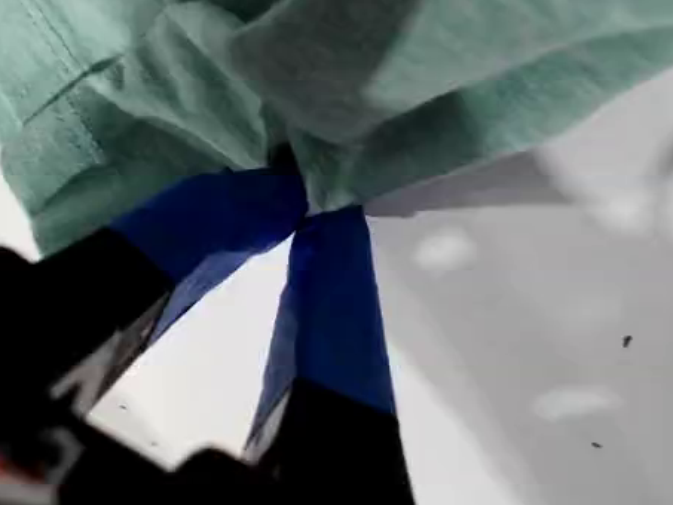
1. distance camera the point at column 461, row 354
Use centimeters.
15.8 cm
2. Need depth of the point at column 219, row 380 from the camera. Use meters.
0.205 m
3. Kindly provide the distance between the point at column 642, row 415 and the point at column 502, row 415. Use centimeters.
2.8 cm
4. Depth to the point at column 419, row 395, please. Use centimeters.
17.1 cm
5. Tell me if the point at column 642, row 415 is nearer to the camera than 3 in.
no
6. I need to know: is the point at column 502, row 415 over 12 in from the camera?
no
